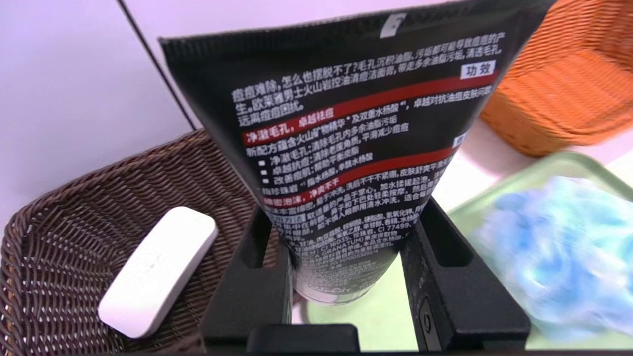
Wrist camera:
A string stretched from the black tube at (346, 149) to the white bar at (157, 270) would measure 29.3 centimetres.
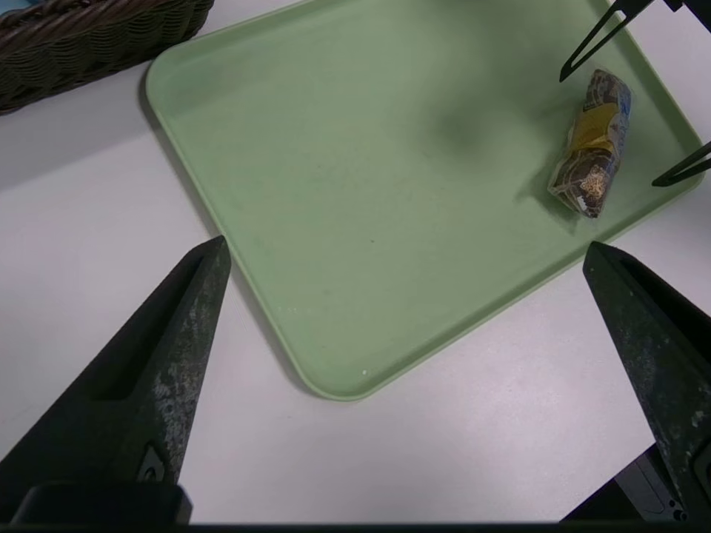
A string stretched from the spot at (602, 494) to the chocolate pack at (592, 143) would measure 25.0 centimetres.
